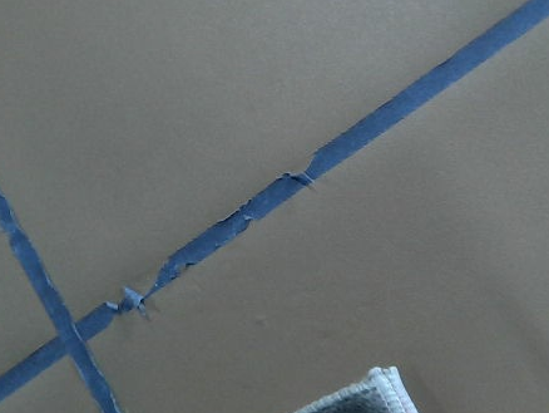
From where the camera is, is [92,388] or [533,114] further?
[92,388]

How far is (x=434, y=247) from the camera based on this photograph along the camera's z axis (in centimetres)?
23.2

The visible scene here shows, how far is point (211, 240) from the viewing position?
258 mm

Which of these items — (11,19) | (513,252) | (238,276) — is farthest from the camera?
(11,19)

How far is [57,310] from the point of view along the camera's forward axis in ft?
0.901

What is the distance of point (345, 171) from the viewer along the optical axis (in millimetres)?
246

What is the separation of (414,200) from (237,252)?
0.079 metres

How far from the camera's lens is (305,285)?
24.4 centimetres

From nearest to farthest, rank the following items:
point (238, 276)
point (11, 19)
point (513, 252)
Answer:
point (513, 252) → point (238, 276) → point (11, 19)

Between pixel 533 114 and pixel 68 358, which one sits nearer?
pixel 533 114

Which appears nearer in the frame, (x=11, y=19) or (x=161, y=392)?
(x=161, y=392)

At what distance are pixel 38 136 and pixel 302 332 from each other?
0.160m

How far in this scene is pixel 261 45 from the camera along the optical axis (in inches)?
10.40

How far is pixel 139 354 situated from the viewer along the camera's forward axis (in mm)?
261

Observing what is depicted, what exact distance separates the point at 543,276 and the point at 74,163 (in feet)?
0.703

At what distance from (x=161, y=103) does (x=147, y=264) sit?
0.243 ft

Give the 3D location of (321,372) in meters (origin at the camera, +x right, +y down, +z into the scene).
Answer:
(0.020, 0.069, 0.238)

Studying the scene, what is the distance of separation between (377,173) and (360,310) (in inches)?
2.27

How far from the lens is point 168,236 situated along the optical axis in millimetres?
264

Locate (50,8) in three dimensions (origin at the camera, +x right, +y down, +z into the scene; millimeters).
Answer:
(-110, -97, 297)

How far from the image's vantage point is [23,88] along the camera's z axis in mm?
296

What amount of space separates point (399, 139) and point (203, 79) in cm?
9.4

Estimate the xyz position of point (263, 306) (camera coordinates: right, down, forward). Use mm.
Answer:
(-5, 43, 248)
